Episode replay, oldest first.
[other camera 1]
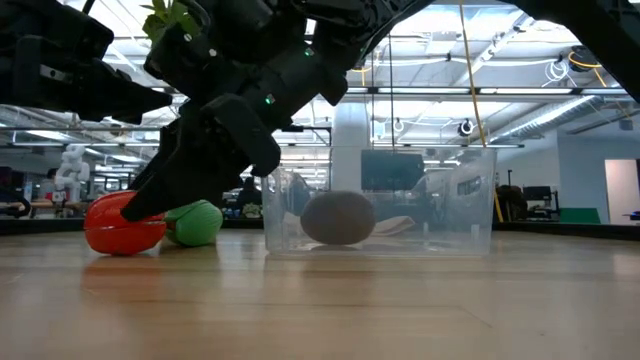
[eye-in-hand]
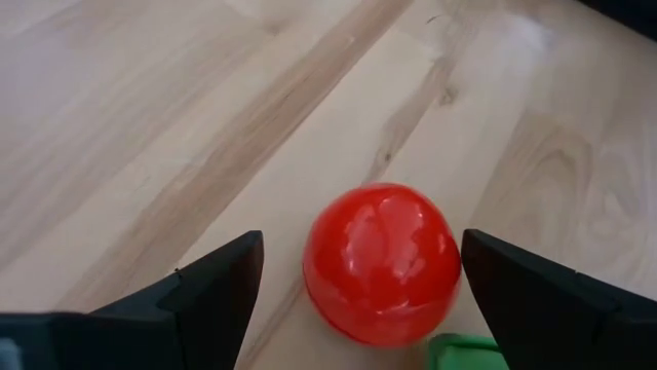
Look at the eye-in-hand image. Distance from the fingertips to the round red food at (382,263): 16 millimeters.
